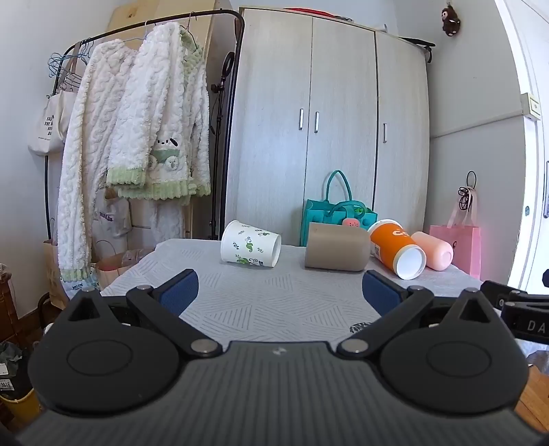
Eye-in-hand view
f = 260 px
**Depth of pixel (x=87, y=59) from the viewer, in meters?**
It's 0.828 meters away.

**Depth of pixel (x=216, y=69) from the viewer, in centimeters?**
Looks like 126.0 centimeters.

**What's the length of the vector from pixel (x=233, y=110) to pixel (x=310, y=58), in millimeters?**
Somewhere around 445 millimeters.

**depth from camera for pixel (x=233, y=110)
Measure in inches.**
Close to 40.9 inches.

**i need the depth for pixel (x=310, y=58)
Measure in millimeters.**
I'd estimate 1044 millimeters.

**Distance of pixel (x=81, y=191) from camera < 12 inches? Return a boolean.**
False

